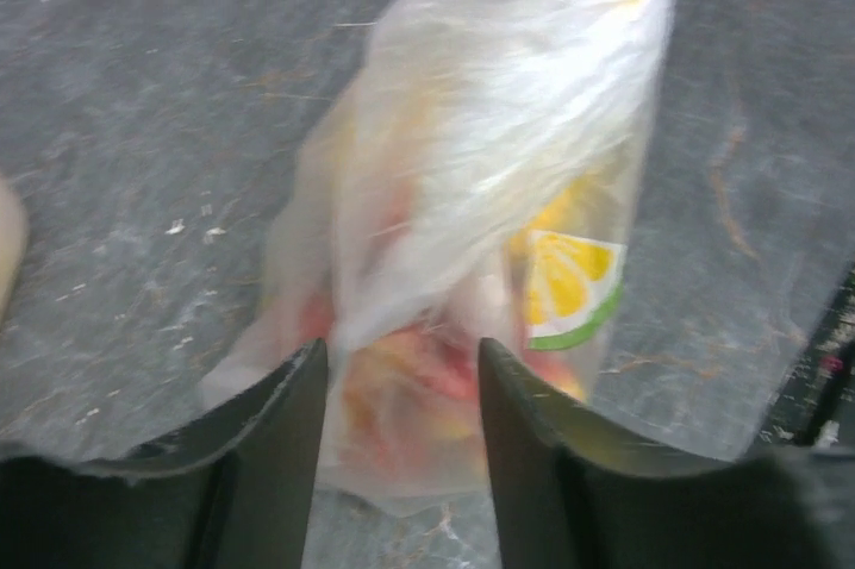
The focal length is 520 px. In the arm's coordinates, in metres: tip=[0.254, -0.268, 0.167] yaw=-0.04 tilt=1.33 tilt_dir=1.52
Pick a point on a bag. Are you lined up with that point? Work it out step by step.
Bag: pixel (448, 232)
Going straight down, the gripper lands at: (389, 439)
Gap right in the picture ≈ 0.016 m
Gap up in the picture ≈ 0.048 m
Picture right, in the arm's axes = (cos(yaw), sin(yaw)) = (cos(-0.04), sin(-0.04)) = (0.999, -0.040)
Picture up, in the arm's axes = (-sin(yaw), cos(yaw)) = (0.040, 0.999)
Move = gap right × picture right + gap up × picture up = 0.016 × (0.999, -0.040) + 0.048 × (0.040, 0.999) = (0.018, 0.047) m
Target = tip + move = (0.254, -0.268) + (0.018, 0.047) = (0.272, -0.221) m
Distance to move = √(0.018² + 0.047²) = 0.050 m
Lined up (within 0.02 m)? 0.050 ≥ 0.02, so no
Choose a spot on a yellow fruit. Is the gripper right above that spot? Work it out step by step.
Yellow fruit: pixel (570, 298)
Going straight down, the gripper lands at: (389, 439)
Gap right in the picture ≈ 0.075 m
Gap up in the picture ≈ 0.045 m
Picture right, in the arm's axes = (cos(yaw), sin(yaw)) = (cos(-0.04), sin(-0.04)) = (0.999, -0.040)
Picture up, in the arm's axes = (-sin(yaw), cos(yaw)) = (0.040, 0.999)
Move = gap right × picture right + gap up × picture up = 0.075 × (0.999, -0.040) + 0.045 × (0.040, 0.999) = (0.077, 0.042) m
Target = tip + move = (0.254, -0.268) + (0.077, 0.042) = (0.331, -0.226) m
Distance to move = √(0.077² + 0.042²) = 0.088 m
Lined up (within 0.02 m)? 0.088 ≥ 0.02, so no
